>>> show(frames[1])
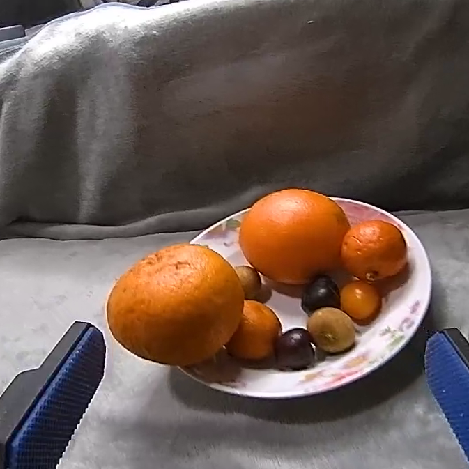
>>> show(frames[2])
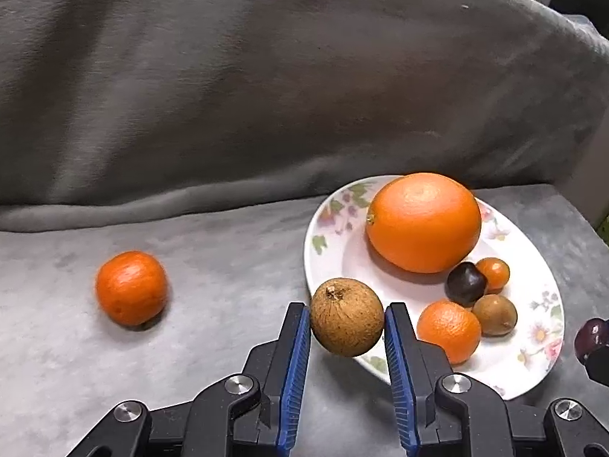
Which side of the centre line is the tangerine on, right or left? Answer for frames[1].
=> Right.
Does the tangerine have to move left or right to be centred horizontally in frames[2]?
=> Right.
